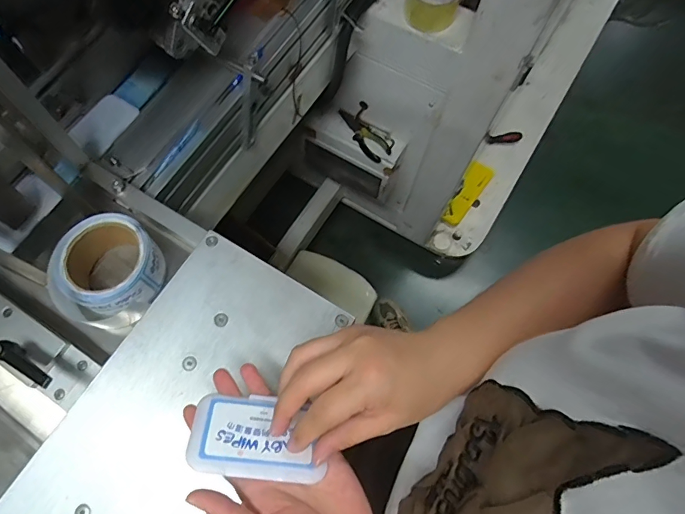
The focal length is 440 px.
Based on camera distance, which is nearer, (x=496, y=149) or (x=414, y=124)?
(x=414, y=124)

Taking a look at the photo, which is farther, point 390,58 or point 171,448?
point 390,58

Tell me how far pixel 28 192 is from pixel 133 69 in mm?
225

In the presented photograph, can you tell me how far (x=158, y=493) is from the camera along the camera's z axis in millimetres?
375

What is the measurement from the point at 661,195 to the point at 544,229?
1.324ft

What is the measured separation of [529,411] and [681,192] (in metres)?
1.650

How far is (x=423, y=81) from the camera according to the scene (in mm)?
818

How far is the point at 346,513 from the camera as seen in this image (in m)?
0.287

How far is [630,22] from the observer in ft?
6.049

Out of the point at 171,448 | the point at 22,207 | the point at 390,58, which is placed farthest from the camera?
the point at 390,58

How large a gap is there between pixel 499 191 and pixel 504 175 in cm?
6.1

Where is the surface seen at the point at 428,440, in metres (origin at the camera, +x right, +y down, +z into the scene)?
(0.062, 0.136, 0.325)

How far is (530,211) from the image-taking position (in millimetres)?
1503

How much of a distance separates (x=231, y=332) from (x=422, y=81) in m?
0.617

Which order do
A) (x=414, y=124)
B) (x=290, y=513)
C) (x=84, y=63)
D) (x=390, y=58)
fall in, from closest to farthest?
(x=290, y=513) < (x=84, y=63) < (x=390, y=58) < (x=414, y=124)

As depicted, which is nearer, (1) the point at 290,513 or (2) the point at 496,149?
(1) the point at 290,513

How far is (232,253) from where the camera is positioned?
0.444 m

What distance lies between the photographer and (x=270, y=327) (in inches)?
16.56

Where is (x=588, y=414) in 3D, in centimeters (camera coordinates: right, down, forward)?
(12.0, 7.8, 22.3)

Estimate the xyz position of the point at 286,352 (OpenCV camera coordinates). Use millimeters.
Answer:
(-55, 91, 413)

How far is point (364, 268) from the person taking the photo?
58.60 inches

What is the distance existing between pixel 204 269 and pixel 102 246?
12.4 centimetres

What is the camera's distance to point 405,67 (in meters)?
0.814
